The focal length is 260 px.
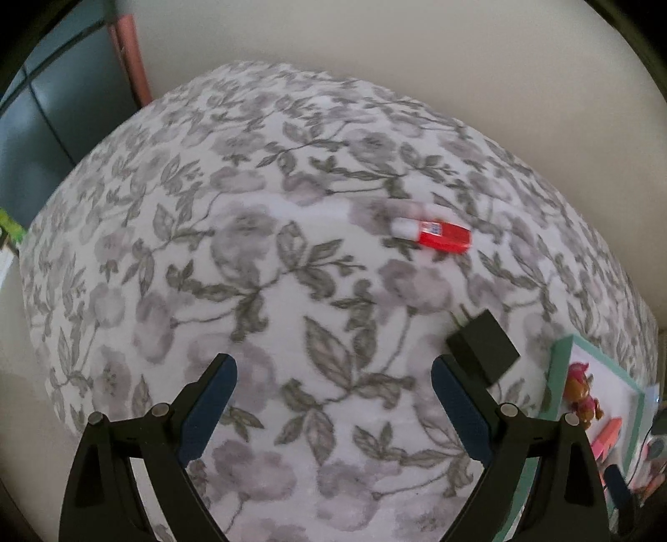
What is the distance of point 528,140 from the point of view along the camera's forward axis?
0.28 meters

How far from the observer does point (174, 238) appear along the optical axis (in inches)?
8.30

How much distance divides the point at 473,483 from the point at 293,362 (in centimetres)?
18.4

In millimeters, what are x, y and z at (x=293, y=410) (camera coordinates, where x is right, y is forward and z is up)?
(-27, 163, -86)

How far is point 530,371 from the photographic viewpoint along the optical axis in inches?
6.98

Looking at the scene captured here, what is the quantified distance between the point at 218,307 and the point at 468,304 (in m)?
0.21

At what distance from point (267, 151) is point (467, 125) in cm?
34.5

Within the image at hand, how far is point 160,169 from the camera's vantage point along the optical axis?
0.25 meters

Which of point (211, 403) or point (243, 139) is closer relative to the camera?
point (211, 403)

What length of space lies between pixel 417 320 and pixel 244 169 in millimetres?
233

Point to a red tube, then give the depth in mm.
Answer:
(444, 236), 206 mm

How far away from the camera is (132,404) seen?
0.15 meters

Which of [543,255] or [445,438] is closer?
[445,438]

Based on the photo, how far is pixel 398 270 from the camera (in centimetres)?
20.9

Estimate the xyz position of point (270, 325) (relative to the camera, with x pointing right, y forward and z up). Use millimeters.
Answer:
(-46, 186, -29)

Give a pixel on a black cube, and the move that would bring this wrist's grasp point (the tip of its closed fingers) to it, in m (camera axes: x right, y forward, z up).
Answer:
(484, 352), offset (0.109, 0.027, -0.013)

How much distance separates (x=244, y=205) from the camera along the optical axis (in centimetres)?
22.5

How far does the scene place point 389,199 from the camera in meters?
0.23

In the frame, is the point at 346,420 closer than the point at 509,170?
Yes
